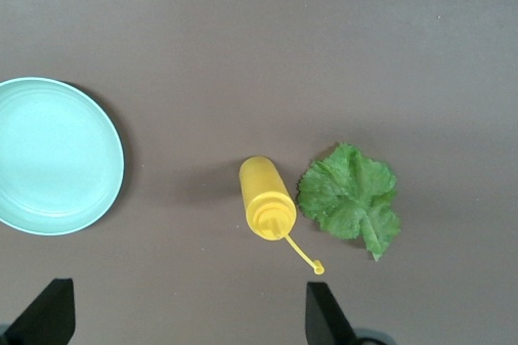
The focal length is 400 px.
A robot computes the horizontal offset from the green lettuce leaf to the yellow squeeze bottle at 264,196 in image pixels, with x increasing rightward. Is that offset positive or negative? Negative.
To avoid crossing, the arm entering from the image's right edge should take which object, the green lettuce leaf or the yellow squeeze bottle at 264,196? The green lettuce leaf.
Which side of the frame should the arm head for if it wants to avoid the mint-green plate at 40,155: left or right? Right.
